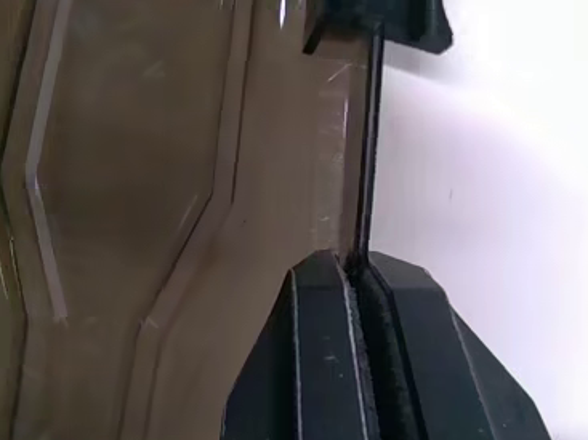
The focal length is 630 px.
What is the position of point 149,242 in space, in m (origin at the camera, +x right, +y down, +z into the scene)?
(-0.026, 0.004, 0.111)

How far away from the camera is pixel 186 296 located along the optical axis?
0.110m

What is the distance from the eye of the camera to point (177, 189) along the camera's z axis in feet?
0.376

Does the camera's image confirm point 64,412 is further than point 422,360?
Yes

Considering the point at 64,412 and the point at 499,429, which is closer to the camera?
the point at 499,429

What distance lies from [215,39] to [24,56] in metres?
0.036

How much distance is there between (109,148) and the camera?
4.46 inches

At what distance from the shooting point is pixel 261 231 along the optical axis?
11.7cm

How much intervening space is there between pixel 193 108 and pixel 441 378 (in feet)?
0.245

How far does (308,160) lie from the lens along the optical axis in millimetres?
122

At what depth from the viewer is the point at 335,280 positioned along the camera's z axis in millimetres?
81

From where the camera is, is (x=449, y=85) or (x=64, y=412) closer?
(x=64, y=412)

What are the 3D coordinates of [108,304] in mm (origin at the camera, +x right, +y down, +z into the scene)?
(-32, 15, 107)

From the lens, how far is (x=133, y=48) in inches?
4.72

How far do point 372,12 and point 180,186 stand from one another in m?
0.049

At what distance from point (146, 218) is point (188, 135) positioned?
0.018m

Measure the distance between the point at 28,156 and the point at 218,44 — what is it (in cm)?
4.3

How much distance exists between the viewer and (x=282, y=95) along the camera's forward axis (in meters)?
0.124

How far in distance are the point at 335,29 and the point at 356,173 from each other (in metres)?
0.028

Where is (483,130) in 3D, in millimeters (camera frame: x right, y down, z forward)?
(48, -23, 163)

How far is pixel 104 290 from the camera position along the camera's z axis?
4.22 inches

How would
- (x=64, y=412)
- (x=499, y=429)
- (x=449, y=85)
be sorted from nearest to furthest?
(x=499, y=429) → (x=64, y=412) → (x=449, y=85)

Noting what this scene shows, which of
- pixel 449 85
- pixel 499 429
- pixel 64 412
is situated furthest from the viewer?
pixel 449 85
